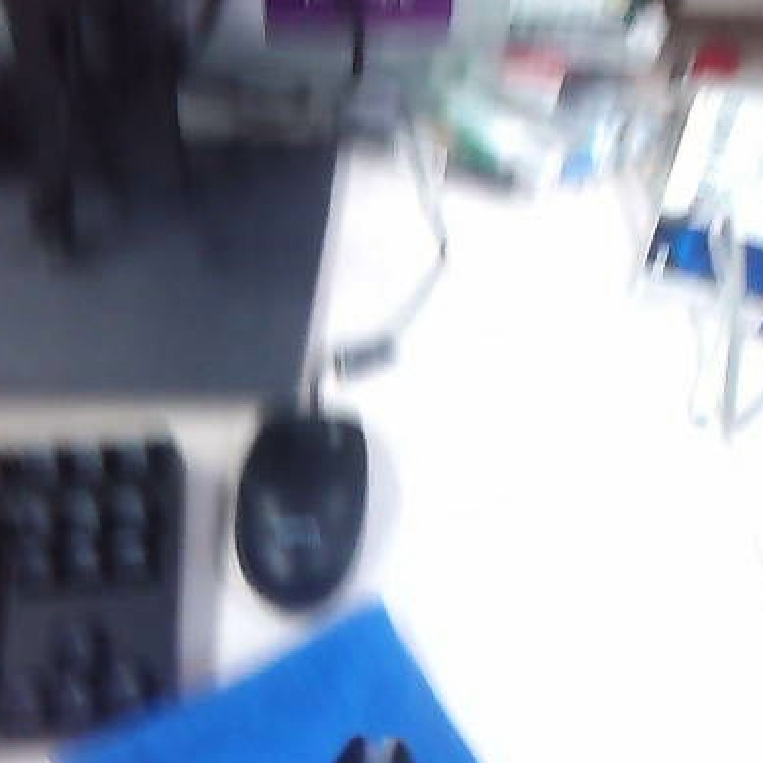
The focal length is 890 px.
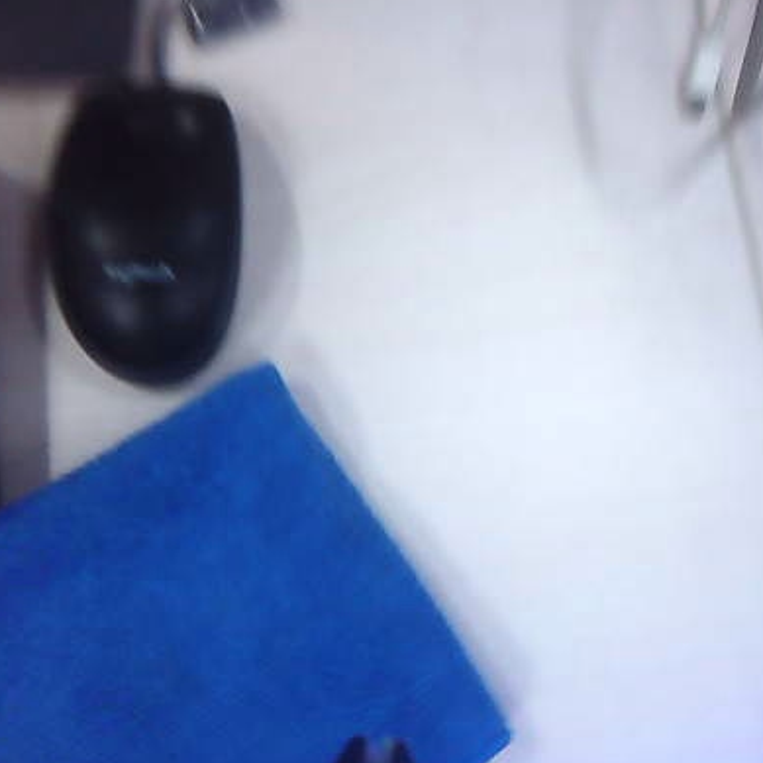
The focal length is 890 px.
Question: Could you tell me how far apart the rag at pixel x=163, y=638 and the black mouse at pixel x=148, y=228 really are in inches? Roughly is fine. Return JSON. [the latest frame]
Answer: {"result_in": 5}

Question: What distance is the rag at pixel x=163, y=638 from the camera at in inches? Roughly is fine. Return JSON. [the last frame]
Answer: {"result_in": 11}

